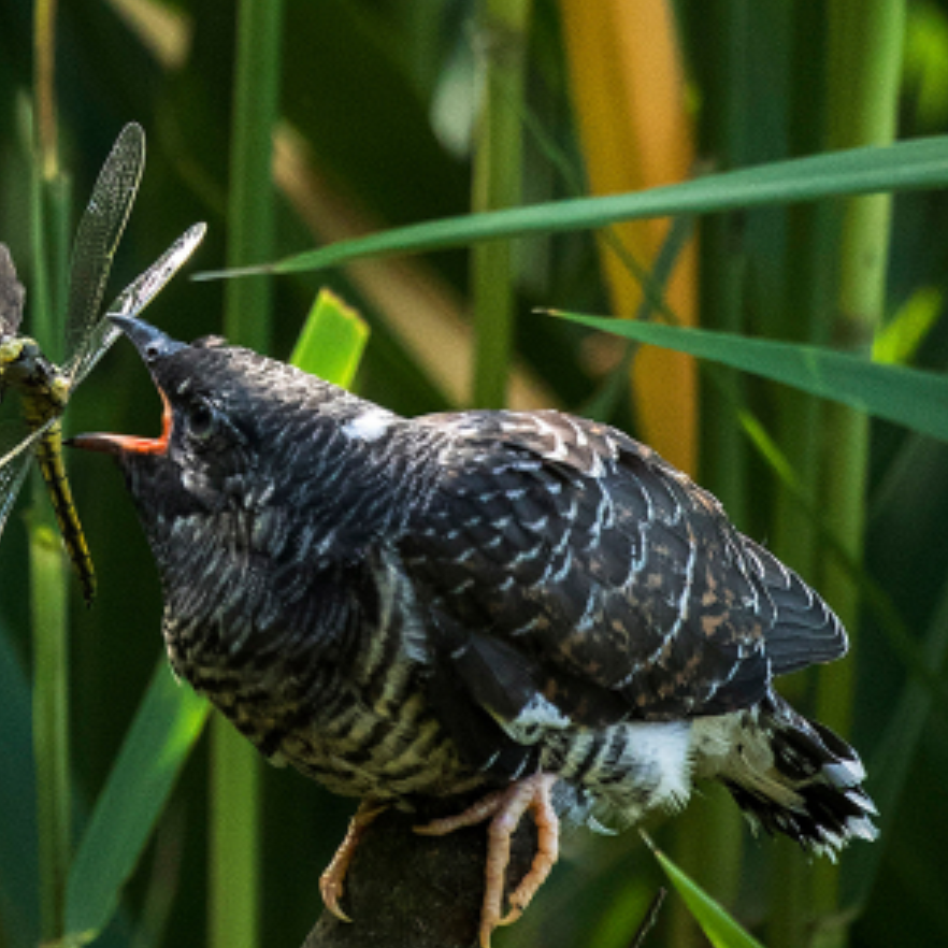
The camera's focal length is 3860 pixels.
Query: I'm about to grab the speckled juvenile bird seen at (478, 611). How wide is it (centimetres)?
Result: 8.7 centimetres or so.
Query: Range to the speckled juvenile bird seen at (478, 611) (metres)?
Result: That's 0.622 metres.
